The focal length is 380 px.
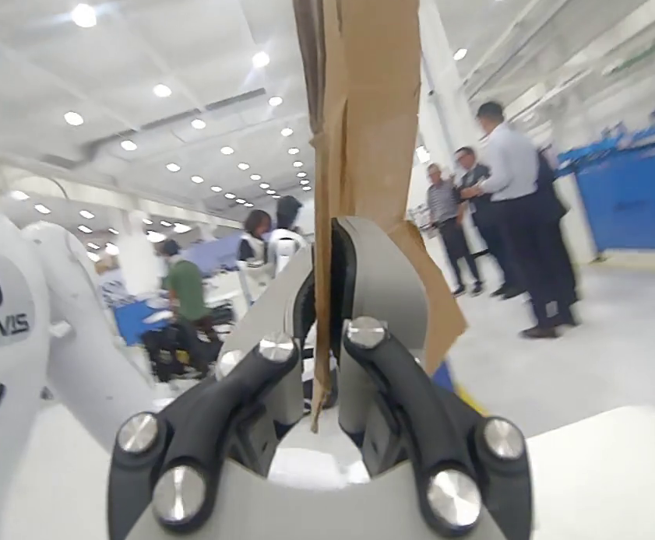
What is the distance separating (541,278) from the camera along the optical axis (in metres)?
3.040

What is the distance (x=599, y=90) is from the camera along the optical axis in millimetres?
4711

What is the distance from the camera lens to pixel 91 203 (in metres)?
5.766

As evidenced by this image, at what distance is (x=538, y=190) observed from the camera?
2.933m

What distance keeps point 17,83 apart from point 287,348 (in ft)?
19.632

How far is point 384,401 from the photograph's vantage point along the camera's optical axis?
0.081 m

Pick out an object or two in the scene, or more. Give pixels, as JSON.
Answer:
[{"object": "cardboard", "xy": [367, 106]}]

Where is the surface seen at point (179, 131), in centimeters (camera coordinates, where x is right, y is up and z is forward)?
(-232.3, 223.4, 583.7)

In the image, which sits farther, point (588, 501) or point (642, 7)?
point (642, 7)

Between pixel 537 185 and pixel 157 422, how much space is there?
11.090 feet

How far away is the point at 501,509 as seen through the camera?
0.064 metres

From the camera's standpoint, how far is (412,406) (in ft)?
0.246

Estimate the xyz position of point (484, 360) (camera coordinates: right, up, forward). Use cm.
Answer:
(116.2, -65.3, 282.5)

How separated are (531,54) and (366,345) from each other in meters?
7.155

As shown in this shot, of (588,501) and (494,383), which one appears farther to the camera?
(494,383)

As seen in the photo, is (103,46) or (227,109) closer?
(103,46)

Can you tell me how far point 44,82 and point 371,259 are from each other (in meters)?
5.935

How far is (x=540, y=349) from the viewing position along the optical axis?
2740mm
